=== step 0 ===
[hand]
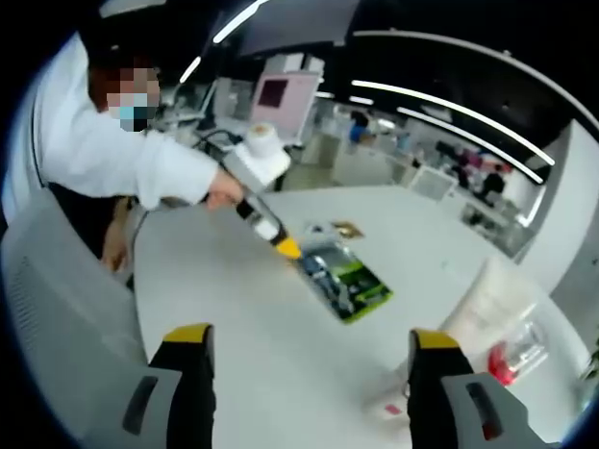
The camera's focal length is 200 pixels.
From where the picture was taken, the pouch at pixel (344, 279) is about 1.1 feet away.
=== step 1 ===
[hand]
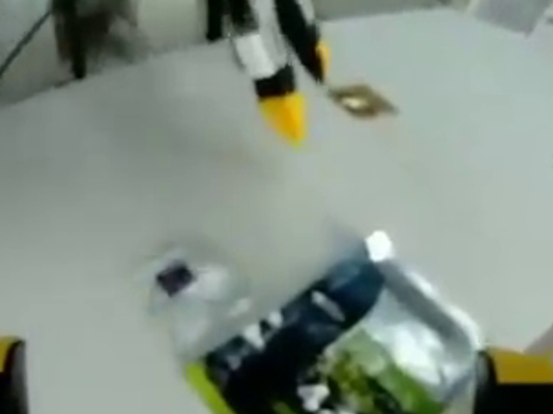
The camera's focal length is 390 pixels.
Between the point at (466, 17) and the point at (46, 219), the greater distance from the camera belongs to the point at (466, 17).
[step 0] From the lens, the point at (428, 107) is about 8.9 feet away.
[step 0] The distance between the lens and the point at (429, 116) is 9.0 feet.
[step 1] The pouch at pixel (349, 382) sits 0.6 feet from the camera.
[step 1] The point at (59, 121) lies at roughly 1.1 feet from the camera.
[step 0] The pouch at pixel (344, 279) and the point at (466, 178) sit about 12.2 feet from each other.
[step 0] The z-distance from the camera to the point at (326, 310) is 0.9 feet.
